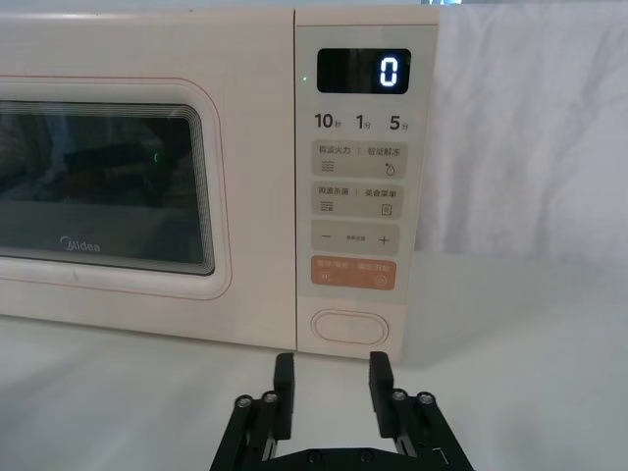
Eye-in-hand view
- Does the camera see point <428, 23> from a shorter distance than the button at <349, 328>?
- yes
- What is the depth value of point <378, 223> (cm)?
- 25.4 centimeters
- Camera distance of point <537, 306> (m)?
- 0.394 meters
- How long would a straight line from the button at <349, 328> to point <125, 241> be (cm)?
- 18.6 centimeters
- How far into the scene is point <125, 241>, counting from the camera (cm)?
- 30.0 centimeters
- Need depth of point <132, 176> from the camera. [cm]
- 27.7 centimeters
